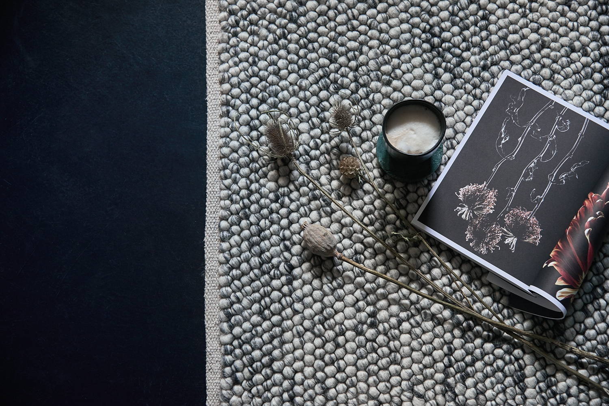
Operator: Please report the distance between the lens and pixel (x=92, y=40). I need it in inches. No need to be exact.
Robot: 37 inches
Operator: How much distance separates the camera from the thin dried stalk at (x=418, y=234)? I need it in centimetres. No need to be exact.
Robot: 75 centimetres
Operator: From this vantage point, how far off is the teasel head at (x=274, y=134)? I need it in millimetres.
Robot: 749 millimetres
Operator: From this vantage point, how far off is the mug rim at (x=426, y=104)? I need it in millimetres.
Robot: 698 millimetres
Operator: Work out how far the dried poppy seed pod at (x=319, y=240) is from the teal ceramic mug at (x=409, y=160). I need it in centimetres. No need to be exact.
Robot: 15 centimetres
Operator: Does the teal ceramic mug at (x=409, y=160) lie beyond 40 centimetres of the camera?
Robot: yes
